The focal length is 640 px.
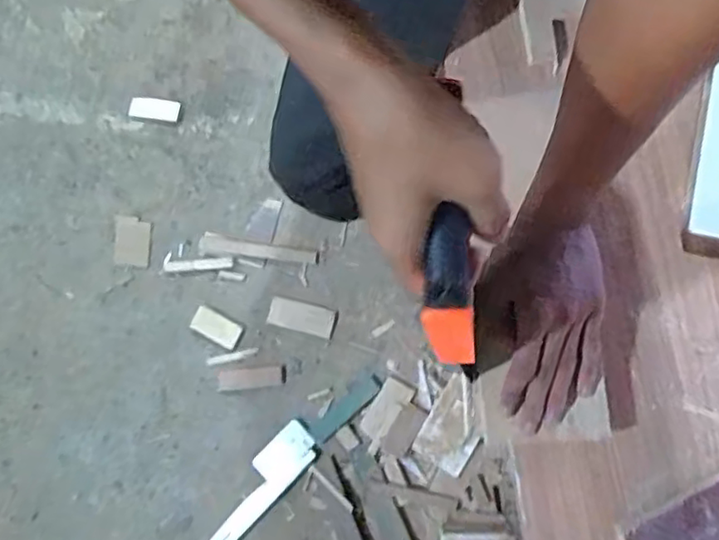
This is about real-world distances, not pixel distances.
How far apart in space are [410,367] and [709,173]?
0.80 m

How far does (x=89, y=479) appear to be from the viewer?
1.30 meters

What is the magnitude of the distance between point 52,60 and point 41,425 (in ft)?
2.57

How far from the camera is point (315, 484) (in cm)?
126.1

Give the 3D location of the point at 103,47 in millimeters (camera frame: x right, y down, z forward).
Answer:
(-571, -496, 1397)

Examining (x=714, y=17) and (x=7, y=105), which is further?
(x=7, y=105)

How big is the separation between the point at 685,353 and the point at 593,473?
0.13 meters

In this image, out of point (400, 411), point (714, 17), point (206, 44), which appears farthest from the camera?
point (206, 44)

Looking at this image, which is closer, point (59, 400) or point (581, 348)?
point (581, 348)

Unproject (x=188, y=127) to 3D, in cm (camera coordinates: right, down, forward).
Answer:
(-36.6, -30.6, 135.5)

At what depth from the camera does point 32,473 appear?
130.7 cm

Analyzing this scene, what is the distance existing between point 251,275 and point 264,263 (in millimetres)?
35

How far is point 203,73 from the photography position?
1367mm

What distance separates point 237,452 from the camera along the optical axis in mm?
1269

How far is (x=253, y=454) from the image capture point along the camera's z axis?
1266 mm

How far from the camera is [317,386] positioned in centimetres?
128.2

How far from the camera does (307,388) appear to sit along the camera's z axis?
1285 mm

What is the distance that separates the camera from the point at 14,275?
135.1cm

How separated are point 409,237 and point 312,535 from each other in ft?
3.59

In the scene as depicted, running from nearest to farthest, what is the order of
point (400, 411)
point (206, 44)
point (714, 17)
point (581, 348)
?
1. point (714, 17)
2. point (581, 348)
3. point (400, 411)
4. point (206, 44)

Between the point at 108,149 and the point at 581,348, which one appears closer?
the point at 581,348

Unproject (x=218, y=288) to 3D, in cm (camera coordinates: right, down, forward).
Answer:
(-29.1, 3.7, 132.8)

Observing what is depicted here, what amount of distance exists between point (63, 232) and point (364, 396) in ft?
2.35
